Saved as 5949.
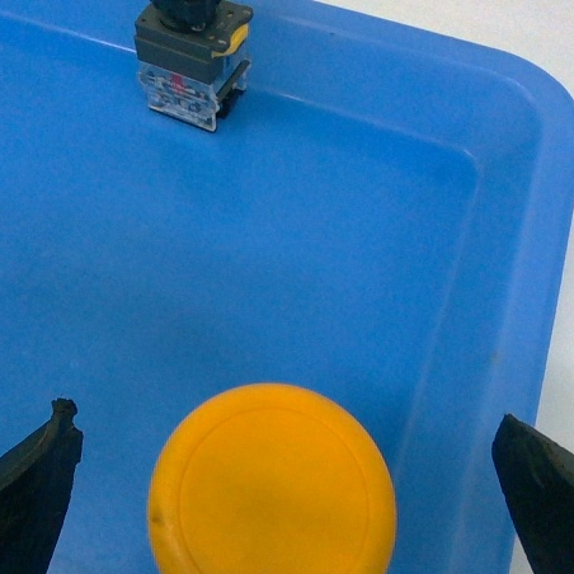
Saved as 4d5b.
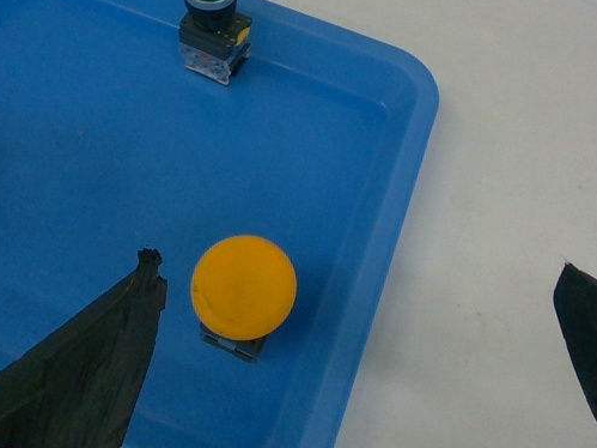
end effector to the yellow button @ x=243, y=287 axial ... 52 millimetres
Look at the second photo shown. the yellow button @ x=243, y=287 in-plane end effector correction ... 36 millimetres left, 52 millimetres down
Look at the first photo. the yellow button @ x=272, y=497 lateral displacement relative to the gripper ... 3 millimetres left
